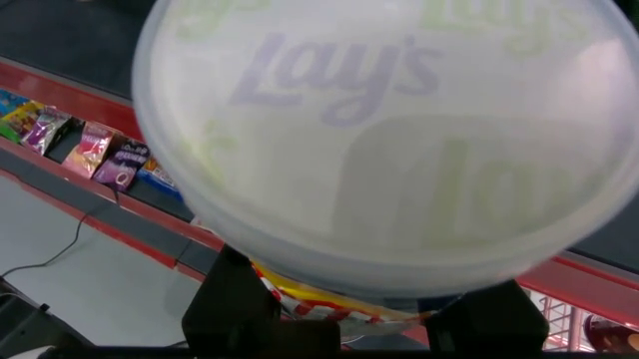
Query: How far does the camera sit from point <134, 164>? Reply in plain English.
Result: Approximately 83.5cm.
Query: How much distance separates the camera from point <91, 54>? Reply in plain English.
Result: About 42.6cm.
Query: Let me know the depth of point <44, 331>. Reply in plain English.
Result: 43.7cm.
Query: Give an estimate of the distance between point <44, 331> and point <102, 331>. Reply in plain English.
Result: Best guess: 84.9cm.
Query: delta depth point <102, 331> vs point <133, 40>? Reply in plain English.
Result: Approximately 68.8cm.
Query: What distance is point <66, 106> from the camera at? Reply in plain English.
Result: I'd say 41.1cm.
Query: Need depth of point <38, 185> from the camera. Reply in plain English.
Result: 135.8cm or so.
